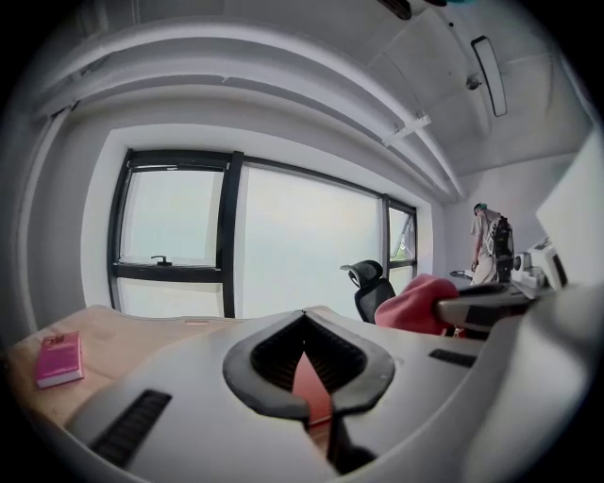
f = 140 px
Point <250, 277> sits 105 centimeters from the camera.
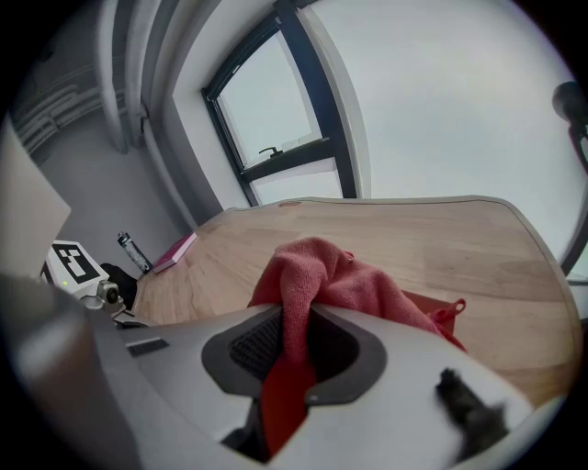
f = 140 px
The cloth at <318, 275> sits 11 centimeters from the camera.
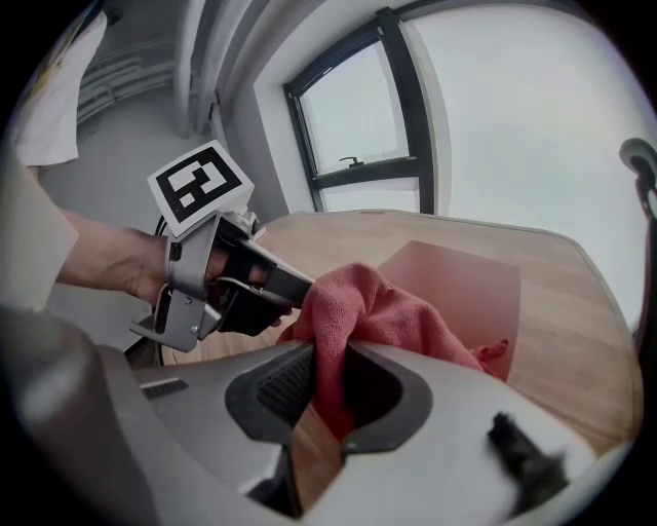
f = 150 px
Point <403, 142> sits 69 centimeters from the camera.
